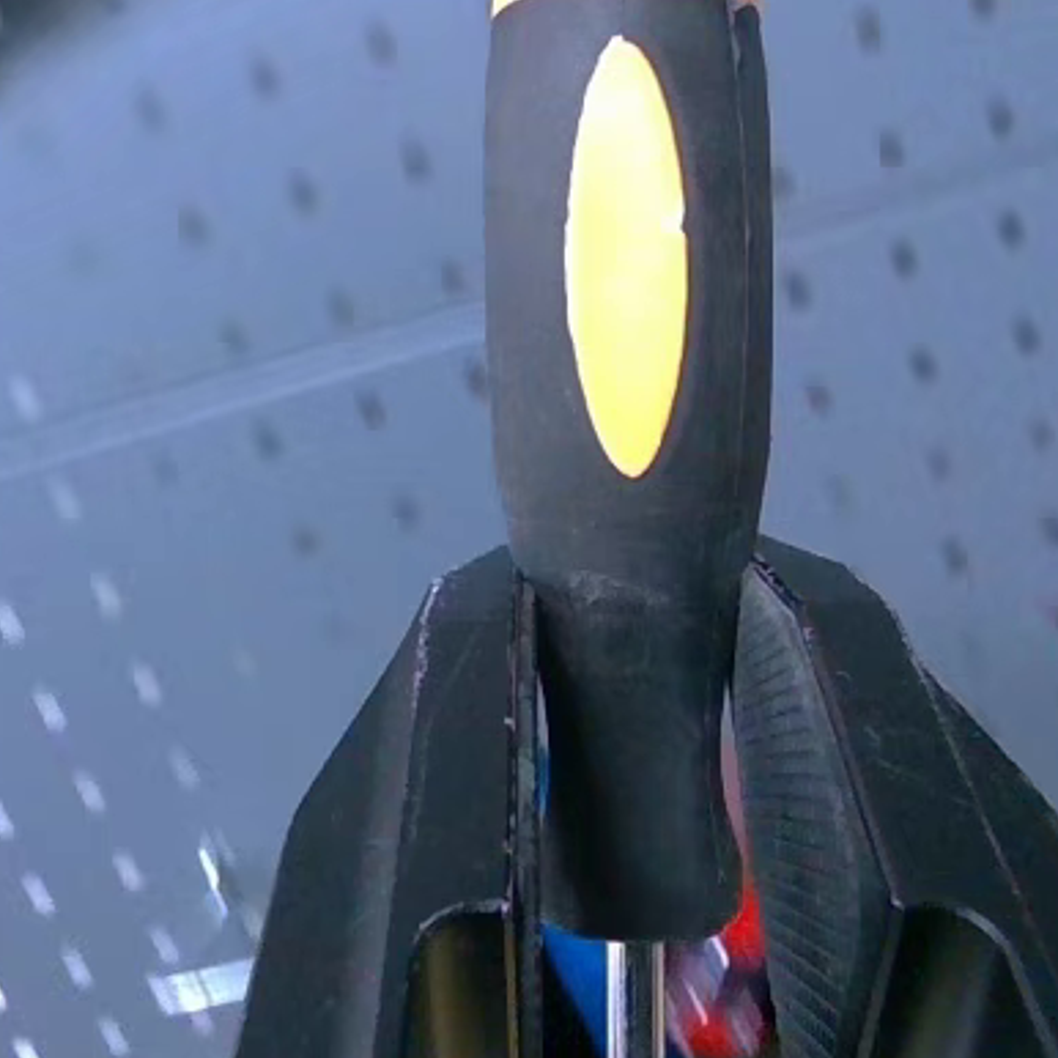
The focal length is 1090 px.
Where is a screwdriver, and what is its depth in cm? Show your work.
Location: (629, 198)
Opposite edges: (505, 507), (757, 507)
Apparent span = 757 - 505 = 252 px
True span ≈ 2.1 cm
Depth = focal length · true span / apparent span = 1090 · 2.1 / 252 = 9.1 cm
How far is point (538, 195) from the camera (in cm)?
8.6
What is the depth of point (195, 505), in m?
0.26
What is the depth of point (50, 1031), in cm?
29.8
